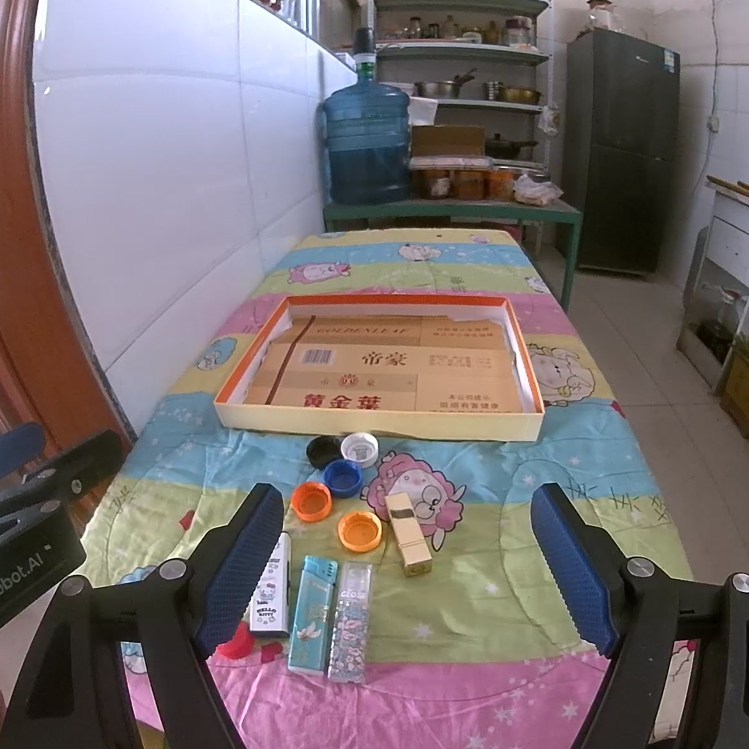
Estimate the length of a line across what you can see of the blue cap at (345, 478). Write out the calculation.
Physical size ≈ 3.1 cm
Endpoints: (323, 478), (361, 478)
Size in the image = 361 - 323 = 38 px
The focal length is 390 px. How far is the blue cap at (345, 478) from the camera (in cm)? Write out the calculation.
Distance from the camera = focal length · physical size / size in the image = 390 · 3.1 / 38 = 31.8 cm
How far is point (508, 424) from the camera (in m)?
0.322
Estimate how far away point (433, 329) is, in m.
0.486
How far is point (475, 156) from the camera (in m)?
1.111
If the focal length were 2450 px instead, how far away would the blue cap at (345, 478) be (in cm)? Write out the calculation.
Distance from the camera = focal length · physical size / size in the image = 2450 · 3.1 / 38 = 199.9 cm
